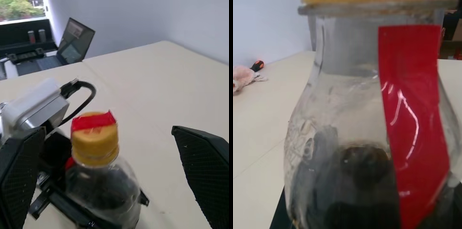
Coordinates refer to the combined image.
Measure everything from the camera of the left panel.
**Tell me the width of the yellow cap at pixel (x=94, y=135) in the real world. Answer in cm. No need to be exact. Don't use digits.**
Three centimetres.

**Estimate how far from the lens the yellow cap at pixel (x=94, y=135) is. Answer in cm. No need to be exact. Don't use digits.**
Eleven centimetres.

